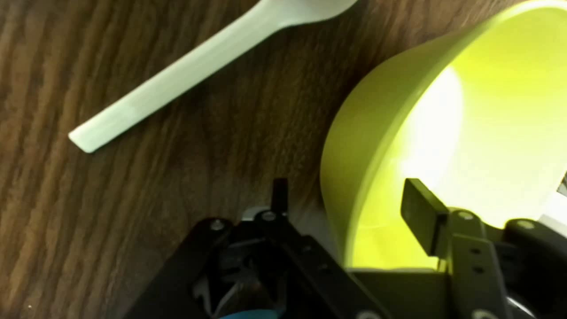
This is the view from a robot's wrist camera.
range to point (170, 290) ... 8.5cm
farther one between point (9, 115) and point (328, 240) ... Point (328, 240)
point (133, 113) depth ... 12.7cm
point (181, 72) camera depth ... 12.7cm
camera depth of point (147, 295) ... 8.3cm
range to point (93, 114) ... 12.4cm
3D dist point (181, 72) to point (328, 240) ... 15.0cm
